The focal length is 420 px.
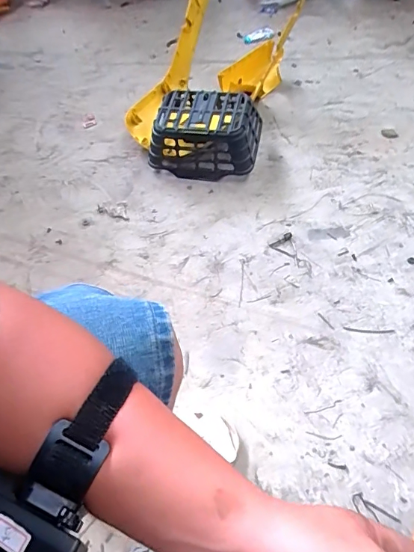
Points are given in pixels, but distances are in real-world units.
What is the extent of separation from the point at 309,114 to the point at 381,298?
76.2 centimetres

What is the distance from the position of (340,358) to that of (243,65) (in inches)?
45.65

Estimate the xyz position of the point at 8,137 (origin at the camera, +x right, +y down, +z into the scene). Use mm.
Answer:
(-611, -427, 1300)

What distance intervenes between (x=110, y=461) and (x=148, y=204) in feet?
3.229

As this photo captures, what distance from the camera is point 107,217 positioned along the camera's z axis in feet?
3.732

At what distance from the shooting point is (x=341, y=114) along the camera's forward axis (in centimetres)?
142.1

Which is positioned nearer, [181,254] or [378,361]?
[378,361]

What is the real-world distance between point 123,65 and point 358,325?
1.401m

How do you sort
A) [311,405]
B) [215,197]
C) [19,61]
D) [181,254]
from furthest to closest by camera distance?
[19,61] > [215,197] > [181,254] > [311,405]

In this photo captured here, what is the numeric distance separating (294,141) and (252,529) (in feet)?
4.170

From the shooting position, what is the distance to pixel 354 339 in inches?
35.45

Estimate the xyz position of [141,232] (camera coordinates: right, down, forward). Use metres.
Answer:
(-0.172, -0.113, 1.114)

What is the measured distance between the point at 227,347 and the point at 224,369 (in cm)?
5.2

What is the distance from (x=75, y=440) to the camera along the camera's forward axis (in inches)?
9.74

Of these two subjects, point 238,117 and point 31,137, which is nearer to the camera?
point 238,117

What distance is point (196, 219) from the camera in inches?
45.07

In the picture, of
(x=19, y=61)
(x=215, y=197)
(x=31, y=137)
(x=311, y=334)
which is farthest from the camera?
(x=19, y=61)

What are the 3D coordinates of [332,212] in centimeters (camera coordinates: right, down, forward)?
(33.5, -16.9, 113.0)

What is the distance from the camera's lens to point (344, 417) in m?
0.804

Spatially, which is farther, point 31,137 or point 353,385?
point 31,137

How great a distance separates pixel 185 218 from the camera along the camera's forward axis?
45.37 inches

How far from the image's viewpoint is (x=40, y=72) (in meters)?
1.611

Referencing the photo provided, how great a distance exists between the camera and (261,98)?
1453mm
